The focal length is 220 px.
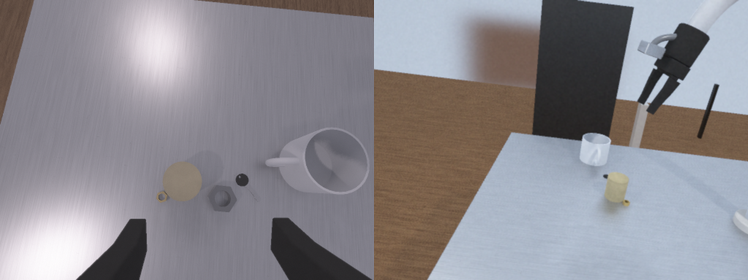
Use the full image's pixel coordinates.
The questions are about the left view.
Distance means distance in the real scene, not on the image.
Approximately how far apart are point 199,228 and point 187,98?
218mm

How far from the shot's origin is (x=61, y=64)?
0.40 meters

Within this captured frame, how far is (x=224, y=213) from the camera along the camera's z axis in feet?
1.15

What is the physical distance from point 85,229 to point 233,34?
1.402 ft

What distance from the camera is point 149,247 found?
13.34 inches

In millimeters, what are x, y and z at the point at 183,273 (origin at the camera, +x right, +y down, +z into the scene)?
(-6, 203, 333)

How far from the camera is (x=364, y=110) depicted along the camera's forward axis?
0.39 metres

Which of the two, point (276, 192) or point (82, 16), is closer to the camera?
point (276, 192)

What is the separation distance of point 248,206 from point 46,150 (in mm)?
345

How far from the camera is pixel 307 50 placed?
0.41 m

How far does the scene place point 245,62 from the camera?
0.41 metres

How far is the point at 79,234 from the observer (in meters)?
0.34

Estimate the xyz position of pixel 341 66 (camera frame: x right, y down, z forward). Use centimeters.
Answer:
(28.8, -13.7, 41.0)

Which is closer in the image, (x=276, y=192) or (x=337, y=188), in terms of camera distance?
(x=337, y=188)

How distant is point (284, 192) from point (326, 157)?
0.10 meters

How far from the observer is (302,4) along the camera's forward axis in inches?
58.30

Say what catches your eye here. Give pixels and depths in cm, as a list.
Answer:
- mug (324,162): 36.8 cm
- cylinder (182,181): 30.2 cm
- nut (229,202): 34.2 cm
- key (245,182): 35.9 cm

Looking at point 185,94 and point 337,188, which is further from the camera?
point 185,94
